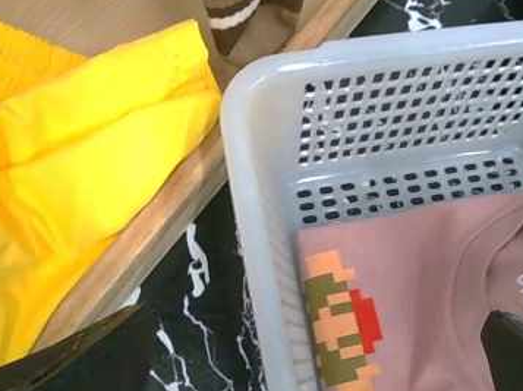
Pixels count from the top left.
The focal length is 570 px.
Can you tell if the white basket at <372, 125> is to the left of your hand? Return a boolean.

false

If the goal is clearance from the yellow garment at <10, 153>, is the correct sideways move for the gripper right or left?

right

